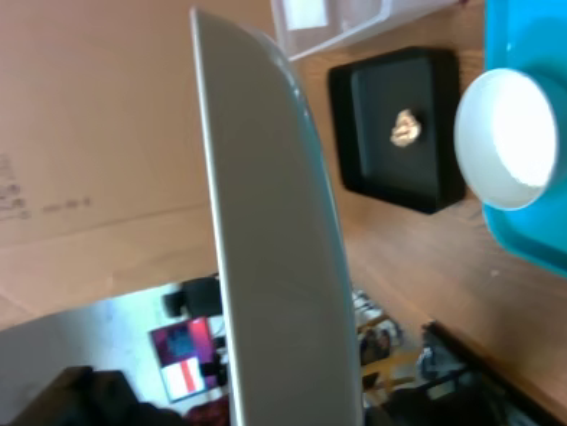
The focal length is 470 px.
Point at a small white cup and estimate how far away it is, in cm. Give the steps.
Location: (517, 117)
Endpoints: (463, 174), (564, 90)
Size in the image = √((564 - 463)² + (174 - 90)²) = 131 px
Real size ≈ 11.8 cm
Depth = focal length × real size / size in the image = 470 × 11.8 / 131 = 42.3 cm
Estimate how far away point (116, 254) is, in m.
0.885
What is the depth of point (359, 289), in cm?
91.9
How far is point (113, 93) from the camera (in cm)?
79.6
